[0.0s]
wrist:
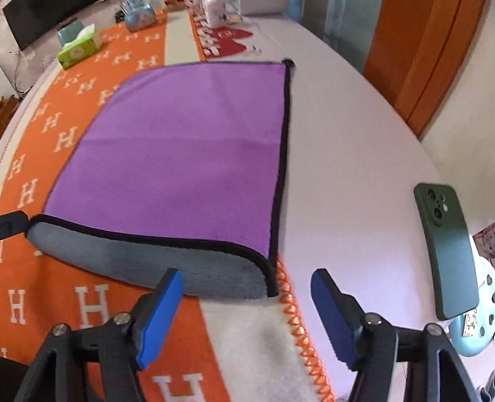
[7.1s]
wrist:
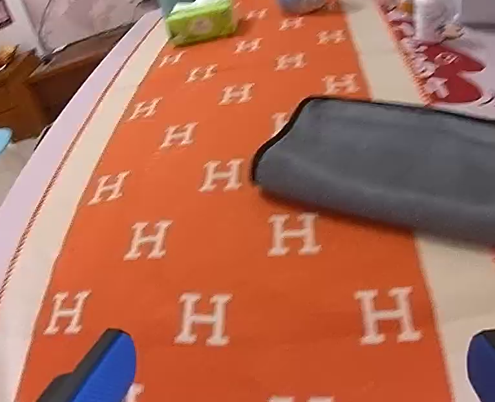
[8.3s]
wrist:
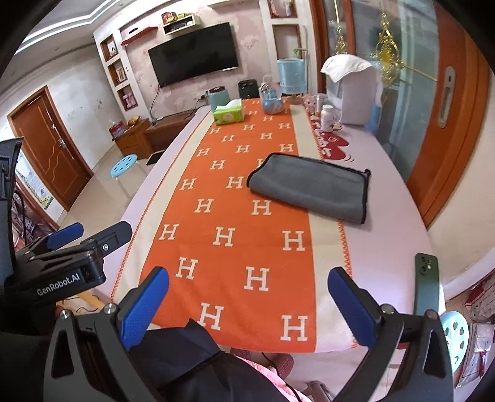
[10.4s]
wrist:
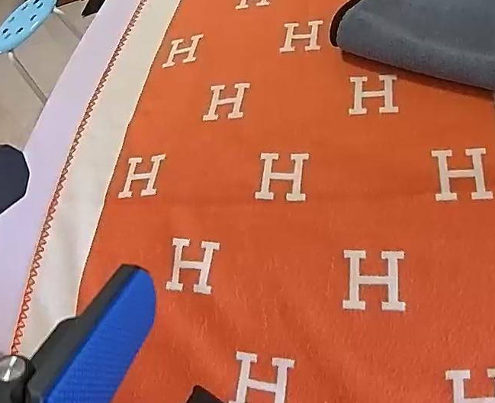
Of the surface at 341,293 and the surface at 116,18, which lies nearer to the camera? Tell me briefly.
Looks like the surface at 341,293.
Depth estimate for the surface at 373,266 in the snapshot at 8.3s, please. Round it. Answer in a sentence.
I'd say 31 cm.
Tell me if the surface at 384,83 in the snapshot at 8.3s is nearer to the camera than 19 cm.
No
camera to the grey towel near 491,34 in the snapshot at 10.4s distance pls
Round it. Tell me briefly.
Approximately 38 cm.
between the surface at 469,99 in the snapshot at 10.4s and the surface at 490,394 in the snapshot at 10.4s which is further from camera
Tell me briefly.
The surface at 469,99 in the snapshot at 10.4s, by depth.
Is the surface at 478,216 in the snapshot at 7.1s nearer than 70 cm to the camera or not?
Yes
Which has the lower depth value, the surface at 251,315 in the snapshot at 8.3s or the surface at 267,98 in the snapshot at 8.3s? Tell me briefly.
The surface at 251,315 in the snapshot at 8.3s, I think.
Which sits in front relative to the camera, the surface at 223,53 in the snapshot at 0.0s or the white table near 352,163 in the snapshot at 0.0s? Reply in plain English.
Looks like the white table near 352,163 in the snapshot at 0.0s.
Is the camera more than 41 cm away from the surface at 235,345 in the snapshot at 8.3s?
No
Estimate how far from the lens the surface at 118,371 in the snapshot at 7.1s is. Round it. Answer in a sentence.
Its depth is about 11 cm.
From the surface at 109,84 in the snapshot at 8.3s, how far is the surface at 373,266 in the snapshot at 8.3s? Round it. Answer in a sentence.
They're about 420 cm apart.
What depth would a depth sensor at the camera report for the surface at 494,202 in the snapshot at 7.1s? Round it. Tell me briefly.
Maybe 31 cm.
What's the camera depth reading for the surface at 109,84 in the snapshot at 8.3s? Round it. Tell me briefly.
Roughly 217 cm from the viewpoint.
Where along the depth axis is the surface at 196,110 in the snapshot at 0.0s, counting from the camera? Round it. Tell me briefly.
28 cm.
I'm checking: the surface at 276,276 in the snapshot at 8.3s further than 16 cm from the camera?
Yes
